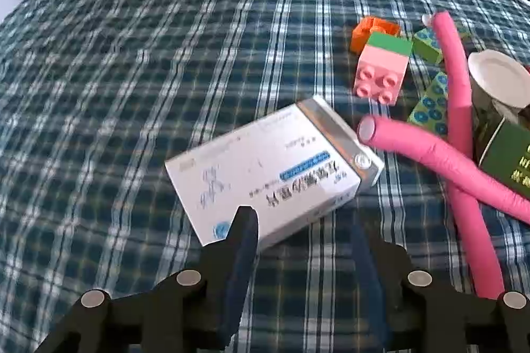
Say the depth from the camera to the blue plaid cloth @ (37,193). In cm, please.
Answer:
16.6 centimetres
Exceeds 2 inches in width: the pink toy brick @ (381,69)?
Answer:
No
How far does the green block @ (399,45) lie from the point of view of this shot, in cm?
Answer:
21.8 centimetres
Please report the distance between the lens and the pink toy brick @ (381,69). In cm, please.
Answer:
20.5 centimetres
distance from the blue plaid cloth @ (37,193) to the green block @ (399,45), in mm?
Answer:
277 millimetres
